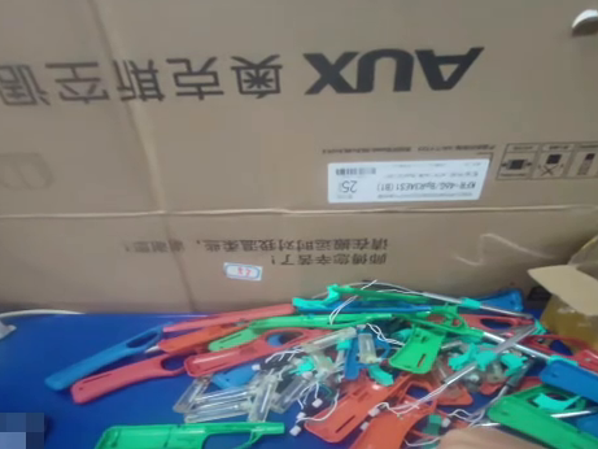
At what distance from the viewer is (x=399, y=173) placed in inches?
16.17

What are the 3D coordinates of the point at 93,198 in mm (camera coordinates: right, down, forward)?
(-205, -29, 443)

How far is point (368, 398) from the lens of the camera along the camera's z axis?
0.326 m

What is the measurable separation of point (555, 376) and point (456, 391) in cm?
8.9

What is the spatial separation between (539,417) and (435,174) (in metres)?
0.295

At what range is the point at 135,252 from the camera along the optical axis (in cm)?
47.3

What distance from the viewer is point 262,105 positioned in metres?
0.387

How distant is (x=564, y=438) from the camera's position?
277 millimetres

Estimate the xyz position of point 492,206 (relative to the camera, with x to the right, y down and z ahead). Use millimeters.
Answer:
(189, -20, 424)

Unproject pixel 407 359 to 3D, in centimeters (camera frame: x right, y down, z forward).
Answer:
(10.2, 16.5, 36.0)

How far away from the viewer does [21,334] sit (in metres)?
0.474

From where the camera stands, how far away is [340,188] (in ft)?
1.375

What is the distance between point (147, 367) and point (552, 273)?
423 mm

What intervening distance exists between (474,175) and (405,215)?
76mm

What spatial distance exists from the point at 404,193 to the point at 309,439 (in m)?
0.308

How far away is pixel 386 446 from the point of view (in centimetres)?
27.2

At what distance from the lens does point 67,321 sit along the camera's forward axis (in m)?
0.508

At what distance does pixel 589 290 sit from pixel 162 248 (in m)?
0.431
